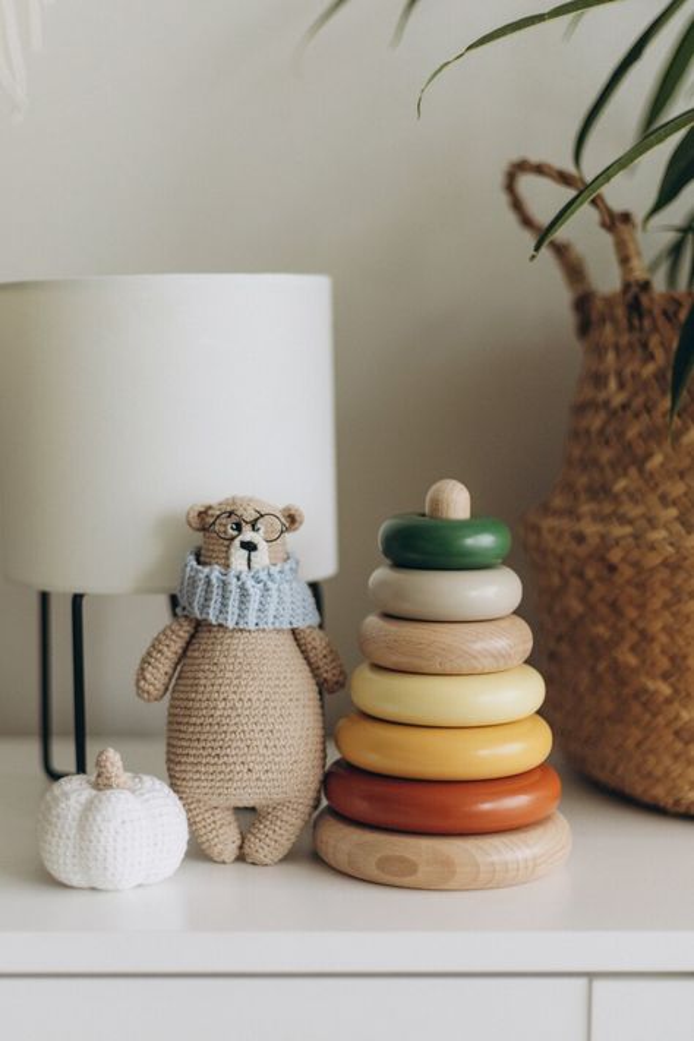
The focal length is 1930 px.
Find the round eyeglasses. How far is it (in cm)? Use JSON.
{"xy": [240, 524], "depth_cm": 98.1}
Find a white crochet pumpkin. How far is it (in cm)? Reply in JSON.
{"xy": [112, 827], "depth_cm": 92.4}
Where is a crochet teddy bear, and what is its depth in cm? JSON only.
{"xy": [245, 684], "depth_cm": 96.5}
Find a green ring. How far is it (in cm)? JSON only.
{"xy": [444, 542], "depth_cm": 95.1}
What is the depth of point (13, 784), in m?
1.128
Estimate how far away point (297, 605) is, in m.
0.992
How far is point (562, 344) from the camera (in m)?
1.224
